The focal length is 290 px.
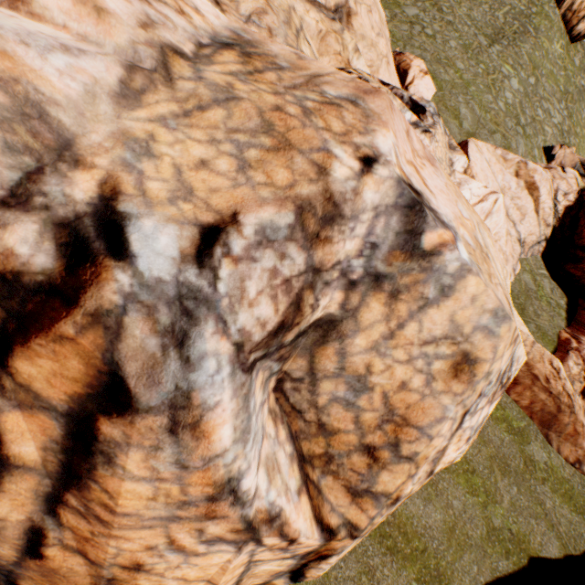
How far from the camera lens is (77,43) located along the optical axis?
2746mm

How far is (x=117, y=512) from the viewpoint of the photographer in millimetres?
2936

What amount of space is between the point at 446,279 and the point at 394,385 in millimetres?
1577

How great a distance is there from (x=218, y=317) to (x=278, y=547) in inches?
140

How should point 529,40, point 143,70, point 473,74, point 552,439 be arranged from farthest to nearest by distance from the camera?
1. point 529,40
2. point 473,74
3. point 552,439
4. point 143,70

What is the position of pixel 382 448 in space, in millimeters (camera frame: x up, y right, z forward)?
(-2221, 1283, 4168)

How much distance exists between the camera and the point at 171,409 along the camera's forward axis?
2430 millimetres

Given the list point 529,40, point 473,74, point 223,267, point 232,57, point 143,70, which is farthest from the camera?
point 529,40

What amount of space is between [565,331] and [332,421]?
17288 millimetres

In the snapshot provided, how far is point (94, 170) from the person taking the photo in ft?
8.46

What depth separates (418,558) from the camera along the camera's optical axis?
7828 mm

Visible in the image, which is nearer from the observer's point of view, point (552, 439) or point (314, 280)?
point (314, 280)

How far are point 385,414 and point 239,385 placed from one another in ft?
7.57

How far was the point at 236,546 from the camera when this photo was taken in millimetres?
3570

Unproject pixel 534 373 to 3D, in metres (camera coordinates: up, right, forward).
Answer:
(-3.17, 9.46, 11.45)

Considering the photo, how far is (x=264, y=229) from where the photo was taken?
2.80 m

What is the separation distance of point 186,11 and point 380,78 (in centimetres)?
1340

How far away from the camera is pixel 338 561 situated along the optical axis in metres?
7.30

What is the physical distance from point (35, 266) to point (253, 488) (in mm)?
3170

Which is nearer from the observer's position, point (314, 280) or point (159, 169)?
point (159, 169)

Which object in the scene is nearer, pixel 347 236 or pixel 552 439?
pixel 347 236

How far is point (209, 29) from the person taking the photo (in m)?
3.78

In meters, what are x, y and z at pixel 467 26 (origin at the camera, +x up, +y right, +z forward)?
(19.14, 12.58, 21.02)
